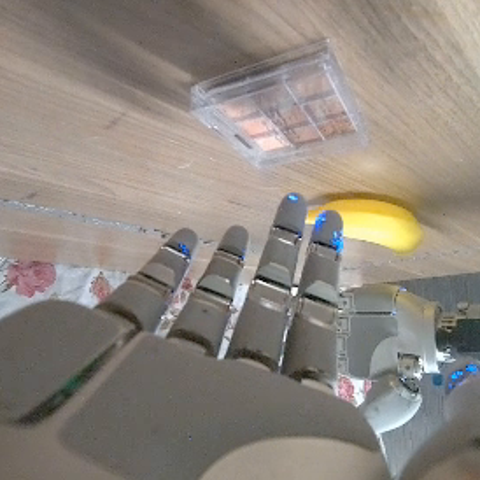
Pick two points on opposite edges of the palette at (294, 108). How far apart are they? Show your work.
Physical span ≈ 7.1 cm
Opposite edges: (219, 134), (347, 91)
Apparent span = sqrt((347 - 219)^2 + (134 - 91)^2) = 135 px
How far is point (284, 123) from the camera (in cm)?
20.0
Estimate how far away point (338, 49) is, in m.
0.160
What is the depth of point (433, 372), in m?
0.363
